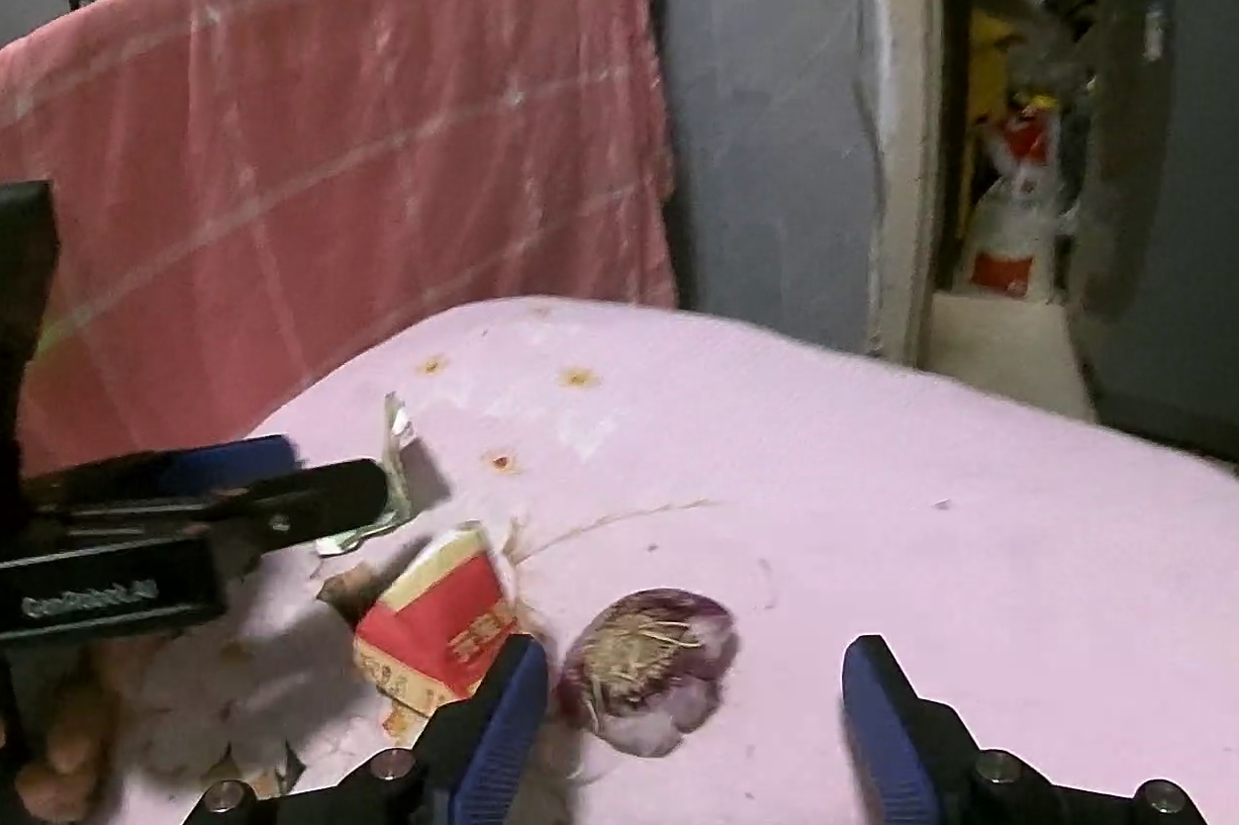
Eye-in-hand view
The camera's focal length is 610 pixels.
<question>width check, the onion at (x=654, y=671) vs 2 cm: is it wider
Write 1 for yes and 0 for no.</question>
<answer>1</answer>
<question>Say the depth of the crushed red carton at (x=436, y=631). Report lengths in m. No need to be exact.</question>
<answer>0.11 m</answer>
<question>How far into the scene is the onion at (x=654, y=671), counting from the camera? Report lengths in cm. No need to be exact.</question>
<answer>13 cm</answer>
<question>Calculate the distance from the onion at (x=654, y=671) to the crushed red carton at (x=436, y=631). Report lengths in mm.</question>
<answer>46 mm</answer>
